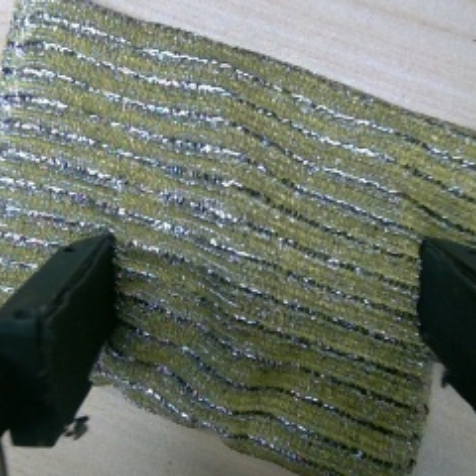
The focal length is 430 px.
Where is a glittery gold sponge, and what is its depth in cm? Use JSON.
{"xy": [268, 183], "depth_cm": 10.6}
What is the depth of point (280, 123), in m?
0.108
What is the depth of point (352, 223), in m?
0.092
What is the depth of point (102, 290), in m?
0.085
